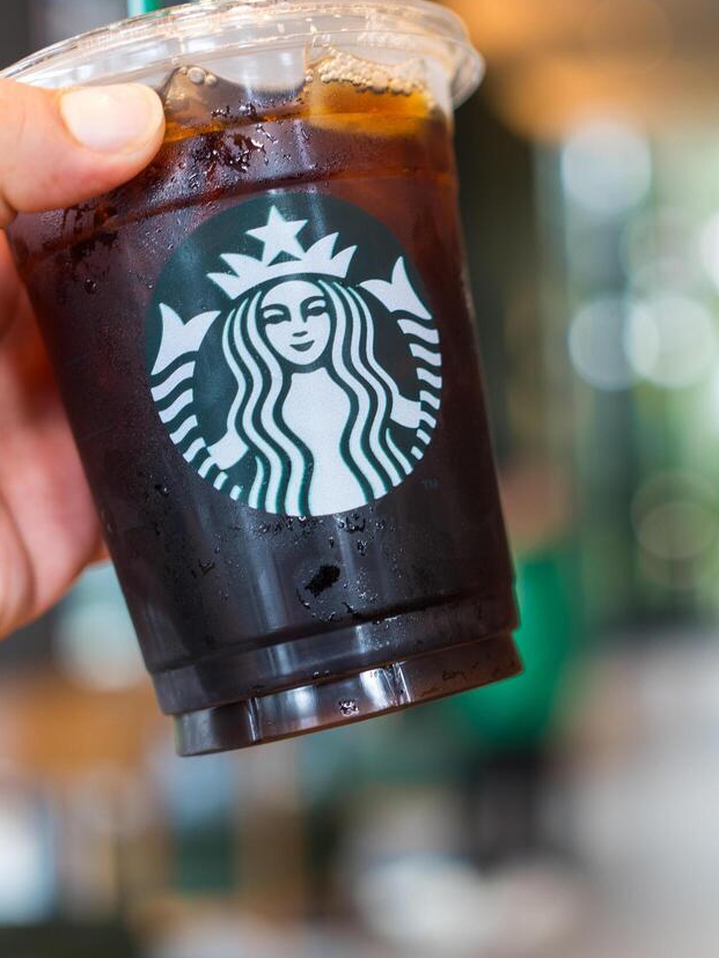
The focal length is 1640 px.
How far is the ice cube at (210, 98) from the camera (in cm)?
66.2
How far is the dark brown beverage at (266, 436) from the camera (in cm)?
65.2
